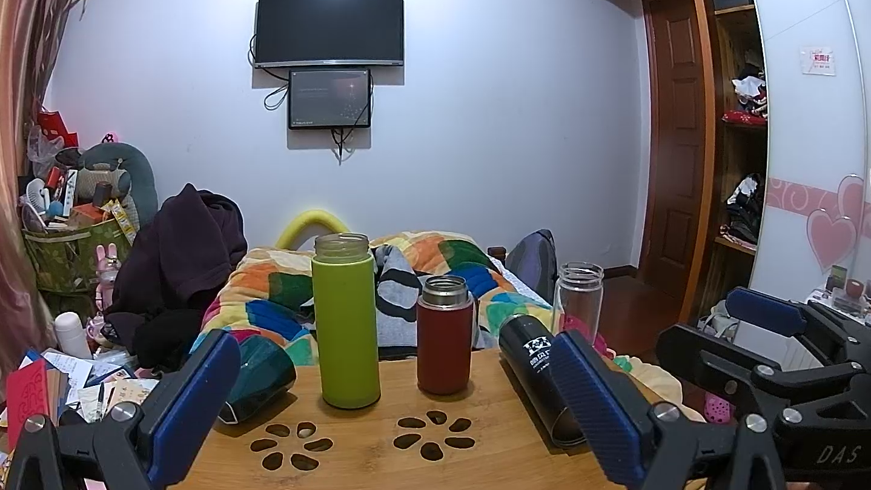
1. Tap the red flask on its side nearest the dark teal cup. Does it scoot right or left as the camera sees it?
right
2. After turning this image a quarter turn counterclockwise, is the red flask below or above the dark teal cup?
above
